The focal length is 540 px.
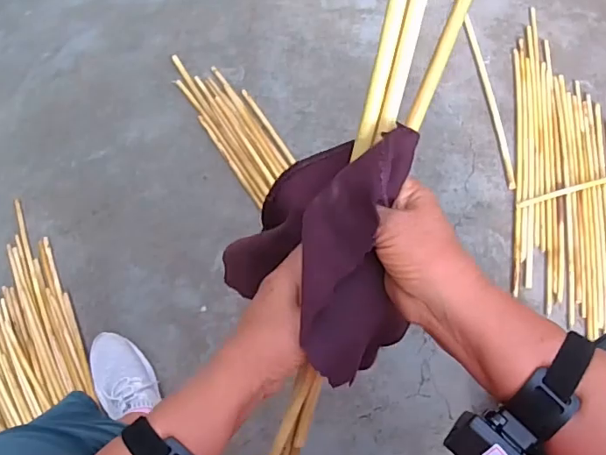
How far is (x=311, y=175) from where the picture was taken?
371 mm

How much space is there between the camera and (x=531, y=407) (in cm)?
28.8

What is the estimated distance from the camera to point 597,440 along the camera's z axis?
26.1 cm

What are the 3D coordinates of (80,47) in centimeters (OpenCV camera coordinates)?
(-47.8, -41.5, 107.5)

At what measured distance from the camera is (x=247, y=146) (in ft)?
3.00

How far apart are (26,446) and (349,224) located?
11.72 inches

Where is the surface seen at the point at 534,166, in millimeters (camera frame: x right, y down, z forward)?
(405, -121, 893)

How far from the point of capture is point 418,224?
326mm

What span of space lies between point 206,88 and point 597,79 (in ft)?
2.56

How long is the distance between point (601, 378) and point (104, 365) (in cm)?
66.8

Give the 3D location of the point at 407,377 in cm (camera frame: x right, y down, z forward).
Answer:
(15.6, 21.8, 76.4)

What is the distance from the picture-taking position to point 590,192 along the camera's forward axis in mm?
868

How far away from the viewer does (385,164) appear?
31.6 cm

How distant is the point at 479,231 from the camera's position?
2.797ft

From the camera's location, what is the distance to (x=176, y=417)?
0.32 meters

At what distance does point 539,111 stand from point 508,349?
77.6 cm
